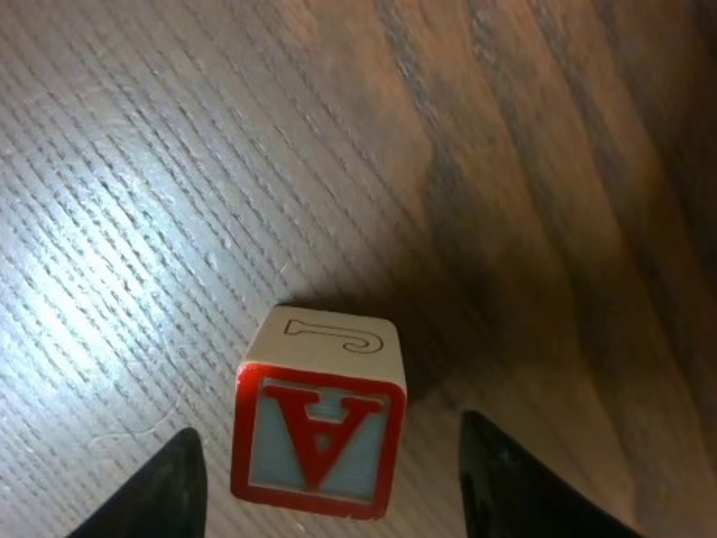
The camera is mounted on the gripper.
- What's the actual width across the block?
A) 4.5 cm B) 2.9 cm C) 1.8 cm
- B
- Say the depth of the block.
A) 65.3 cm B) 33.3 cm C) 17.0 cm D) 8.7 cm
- D
